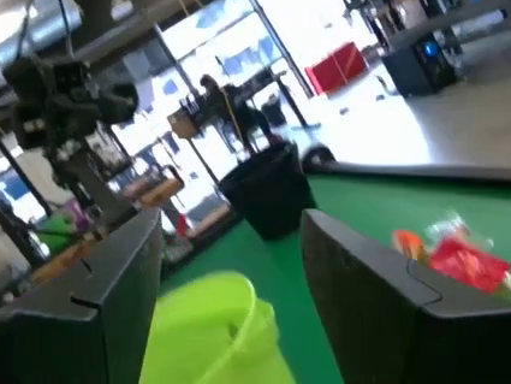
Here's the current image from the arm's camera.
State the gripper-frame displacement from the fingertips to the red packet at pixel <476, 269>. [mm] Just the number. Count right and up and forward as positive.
[201, -126, 159]
